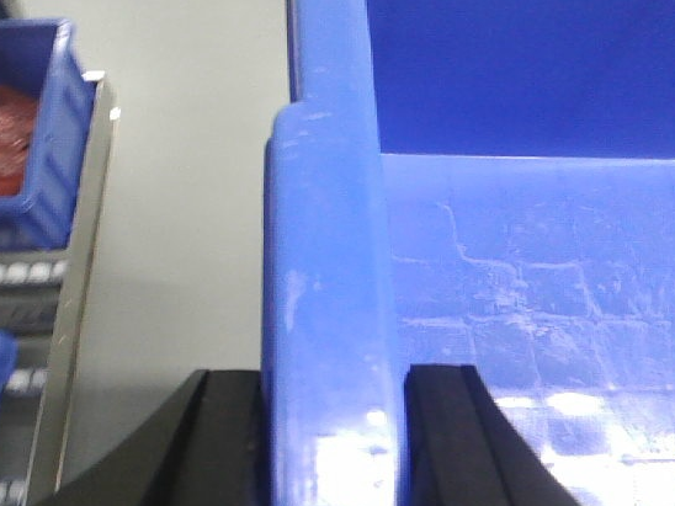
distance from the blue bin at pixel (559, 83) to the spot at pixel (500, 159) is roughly 6 centimeters
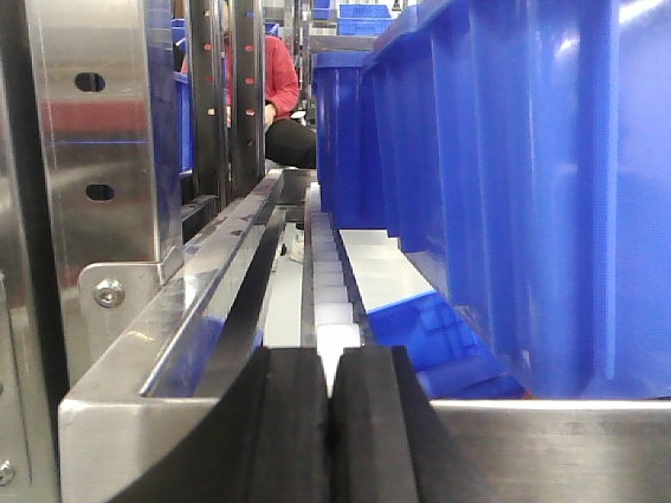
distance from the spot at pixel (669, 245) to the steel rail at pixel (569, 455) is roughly 8 centimeters
